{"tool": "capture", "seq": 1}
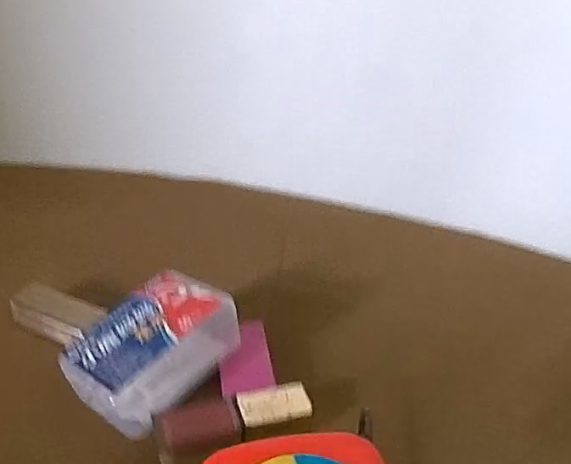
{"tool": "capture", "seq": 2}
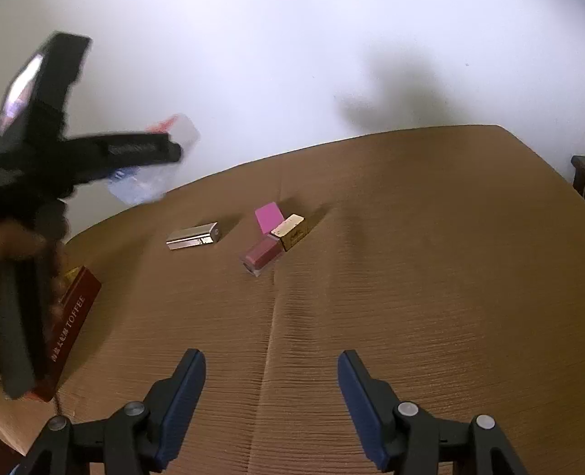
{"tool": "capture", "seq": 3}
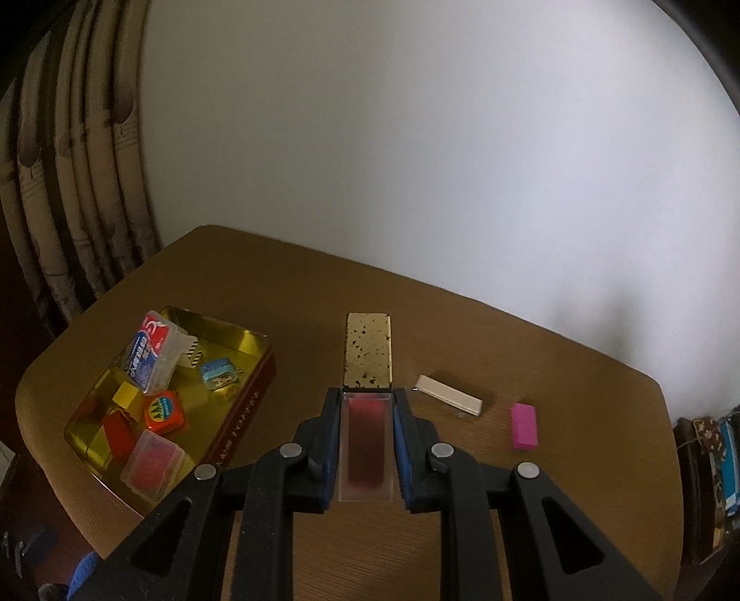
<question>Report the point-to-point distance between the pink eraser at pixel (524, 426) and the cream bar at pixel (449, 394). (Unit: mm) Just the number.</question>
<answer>110</answer>
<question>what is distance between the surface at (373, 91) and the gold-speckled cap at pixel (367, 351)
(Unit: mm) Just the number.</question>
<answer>419</answer>
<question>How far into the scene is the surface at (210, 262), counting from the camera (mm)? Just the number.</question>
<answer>490</answer>
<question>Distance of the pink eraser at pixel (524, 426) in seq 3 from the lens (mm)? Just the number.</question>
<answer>301</answer>
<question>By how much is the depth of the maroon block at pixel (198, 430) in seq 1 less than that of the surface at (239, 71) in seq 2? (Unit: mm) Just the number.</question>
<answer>200</answer>
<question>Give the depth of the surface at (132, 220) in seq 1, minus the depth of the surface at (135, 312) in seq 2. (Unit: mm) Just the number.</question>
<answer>131</answer>
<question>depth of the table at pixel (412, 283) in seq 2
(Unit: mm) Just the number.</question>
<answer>231</answer>
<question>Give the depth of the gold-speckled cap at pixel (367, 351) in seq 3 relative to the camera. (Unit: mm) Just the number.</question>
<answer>125</answer>
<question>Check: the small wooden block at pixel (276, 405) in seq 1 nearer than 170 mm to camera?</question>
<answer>no</answer>
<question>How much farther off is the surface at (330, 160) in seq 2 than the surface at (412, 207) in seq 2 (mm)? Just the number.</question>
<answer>153</answer>
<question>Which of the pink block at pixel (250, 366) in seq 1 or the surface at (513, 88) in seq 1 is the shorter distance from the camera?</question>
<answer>pink block at pixel (250, 366) in seq 1</answer>
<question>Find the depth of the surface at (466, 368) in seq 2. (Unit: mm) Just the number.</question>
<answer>158</answer>
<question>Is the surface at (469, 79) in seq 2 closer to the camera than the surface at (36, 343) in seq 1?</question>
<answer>no</answer>
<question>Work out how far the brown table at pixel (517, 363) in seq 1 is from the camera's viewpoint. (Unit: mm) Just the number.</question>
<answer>336</answer>
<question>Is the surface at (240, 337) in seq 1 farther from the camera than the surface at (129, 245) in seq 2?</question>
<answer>no</answer>
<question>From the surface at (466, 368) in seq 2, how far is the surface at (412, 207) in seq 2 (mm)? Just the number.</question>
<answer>199</answer>
